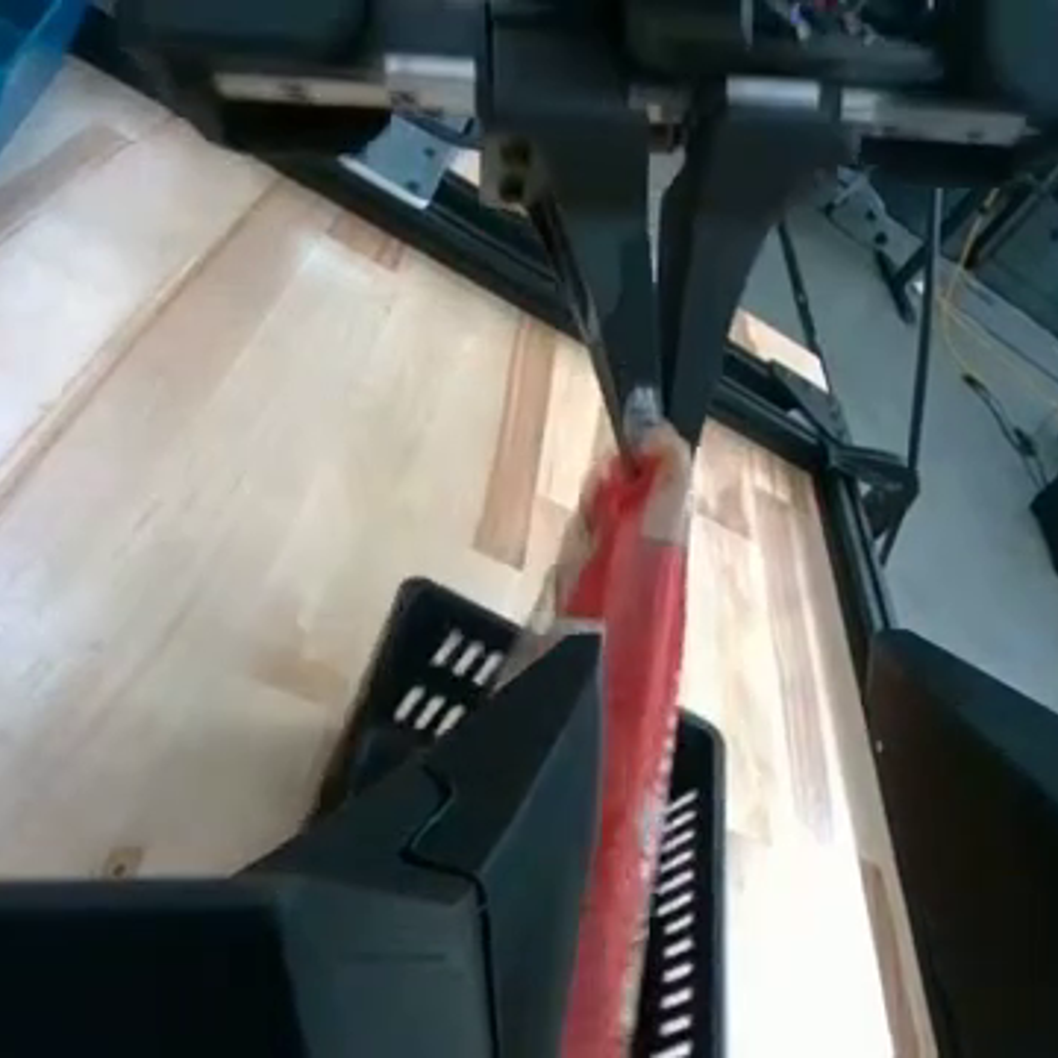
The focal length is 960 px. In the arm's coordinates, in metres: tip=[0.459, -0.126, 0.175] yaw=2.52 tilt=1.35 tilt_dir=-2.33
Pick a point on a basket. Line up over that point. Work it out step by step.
Basket: pixel (439, 683)
Going straight down, the gripper lands: below the image
Offset right in the image ≈ 0.001 m
Offset up in the image ≈ 0.132 m
Image right, in the arm's axes = (cos(yaw), sin(yaw)) = (cos(2.52), sin(2.52)) = (-0.813, 0.582)
Image up, in the arm's axes = (-sin(yaw), cos(yaw)) = (-0.582, -0.813)
Move = offset right × image right + offset up × image up = 0.001 × (-0.813, 0.582) + 0.132 × (-0.582, -0.813) = (-0.078, -0.107) m
Goal = tip + move = (0.459, -0.126) + (-0.078, -0.107) = (0.381, -0.233) m
Length of the move = √((-0.078)² + (-0.107)²) = 0.132 m
Lined up before the move (within 0.02 m)? 0.132 ≥ 0.02, so no
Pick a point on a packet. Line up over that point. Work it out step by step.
Packet: pixel (633, 636)
Going straight down, the gripper lands: below the image
Offset right in the image ≈ 0.004 m
Offset up in the image ≈ 0.047 m
Image right, in the arm's axes = (cos(yaw), sin(yaw)) = (cos(2.52), sin(2.52)) = (-0.813, 0.582)
Image up, in the arm's axes = (-sin(yaw), cos(yaw)) = (-0.582, -0.813)
Move = offset right × image right + offset up × image up = 0.004 × (-0.813, 0.582) + 0.047 × (-0.582, -0.813) = (-0.031, -0.036) m
Goal = tip + move = (0.459, -0.126) + (-0.031, -0.036) = (0.428, -0.162) m
Length of the move = √((-0.031)² + (-0.036)²) = 0.048 m
Lined up before the move (within 0.02 m)? 0.048 ≥ 0.02, so no
